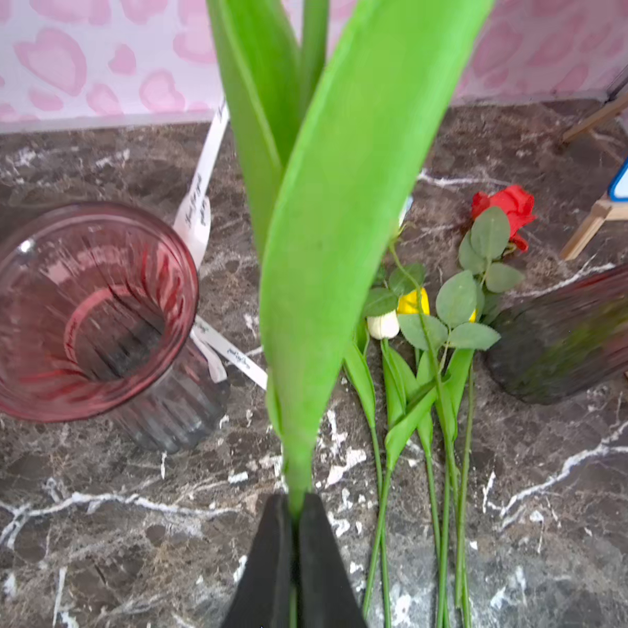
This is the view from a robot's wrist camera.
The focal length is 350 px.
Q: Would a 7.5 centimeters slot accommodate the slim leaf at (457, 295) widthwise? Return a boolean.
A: true
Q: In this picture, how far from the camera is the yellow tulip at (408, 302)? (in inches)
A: It's roughly 15.1 inches from the lens.
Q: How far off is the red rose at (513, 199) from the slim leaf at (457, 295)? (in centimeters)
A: Approximately 14.0 centimeters.
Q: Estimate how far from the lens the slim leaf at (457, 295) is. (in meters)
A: Maybe 0.378 meters.
